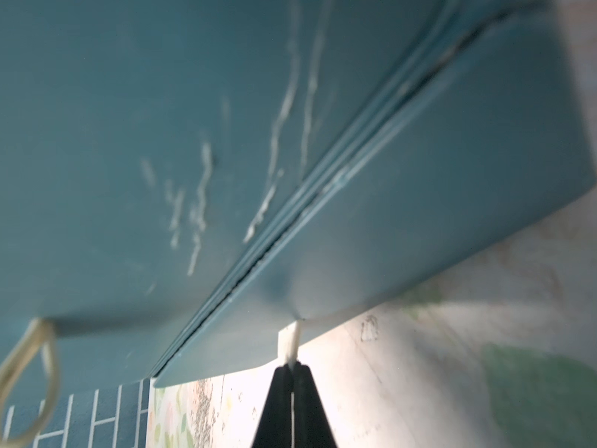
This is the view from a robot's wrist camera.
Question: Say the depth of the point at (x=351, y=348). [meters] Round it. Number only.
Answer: 0.12

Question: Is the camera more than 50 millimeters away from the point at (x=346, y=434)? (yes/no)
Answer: yes

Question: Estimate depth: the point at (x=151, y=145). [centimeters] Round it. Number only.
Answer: 3

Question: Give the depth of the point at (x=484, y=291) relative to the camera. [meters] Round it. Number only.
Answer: 0.09

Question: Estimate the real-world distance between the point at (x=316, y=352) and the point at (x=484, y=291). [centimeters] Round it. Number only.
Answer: 9

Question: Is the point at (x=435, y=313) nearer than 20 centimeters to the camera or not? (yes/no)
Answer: yes

